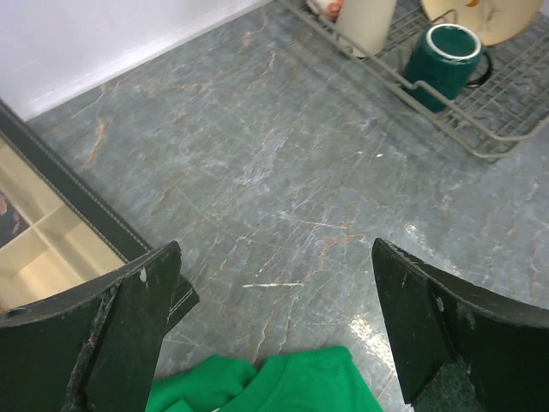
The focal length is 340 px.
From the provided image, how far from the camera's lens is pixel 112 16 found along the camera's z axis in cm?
46.3

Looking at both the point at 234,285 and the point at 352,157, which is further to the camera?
the point at 352,157

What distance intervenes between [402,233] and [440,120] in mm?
189

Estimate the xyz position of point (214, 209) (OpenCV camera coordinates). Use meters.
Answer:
(-0.079, 0.003, 0.414)

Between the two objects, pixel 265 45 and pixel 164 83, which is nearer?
pixel 164 83

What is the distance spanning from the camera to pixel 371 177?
0.45 meters

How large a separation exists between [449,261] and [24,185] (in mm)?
482

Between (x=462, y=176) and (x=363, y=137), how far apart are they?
5.69 inches

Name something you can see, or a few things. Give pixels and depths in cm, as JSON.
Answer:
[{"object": "dark green mug", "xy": [444, 53], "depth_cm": 42.2}, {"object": "green cloth", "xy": [283, 386], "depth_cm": 31.1}, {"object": "black box", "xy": [60, 232], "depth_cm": 37.2}]

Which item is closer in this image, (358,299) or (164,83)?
(358,299)

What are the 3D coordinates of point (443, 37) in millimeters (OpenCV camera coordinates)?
(216, -225, 440)

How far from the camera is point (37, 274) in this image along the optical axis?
361mm

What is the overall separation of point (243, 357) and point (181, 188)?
8.41 inches

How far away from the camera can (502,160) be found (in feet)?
1.55

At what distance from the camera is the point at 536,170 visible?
467mm

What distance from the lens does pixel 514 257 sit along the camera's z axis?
1.337 feet

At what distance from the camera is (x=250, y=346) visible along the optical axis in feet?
1.14

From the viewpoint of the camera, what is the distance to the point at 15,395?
0.203 ft
